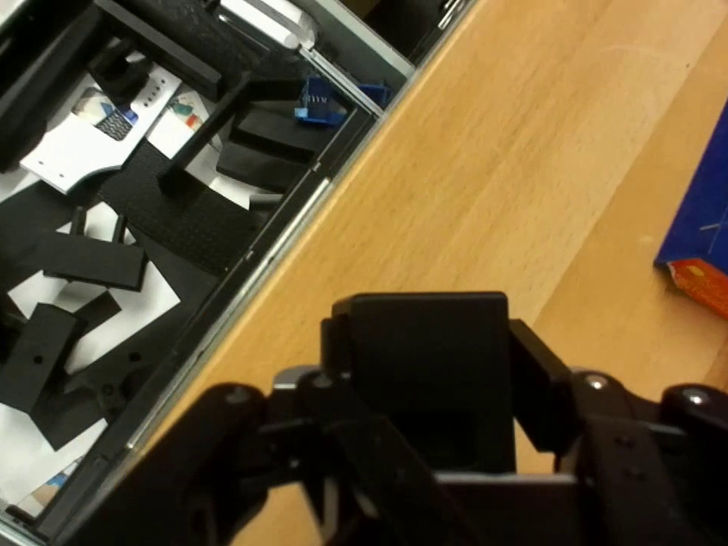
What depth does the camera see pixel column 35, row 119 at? Roughly 0.419 m
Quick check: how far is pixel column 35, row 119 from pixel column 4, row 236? Roughly 0.095 m
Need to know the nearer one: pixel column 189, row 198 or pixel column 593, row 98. Pixel column 593, row 98
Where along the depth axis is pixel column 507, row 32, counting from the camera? Roughly 0.288 m
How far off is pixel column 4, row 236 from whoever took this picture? Roughly 0.422 m
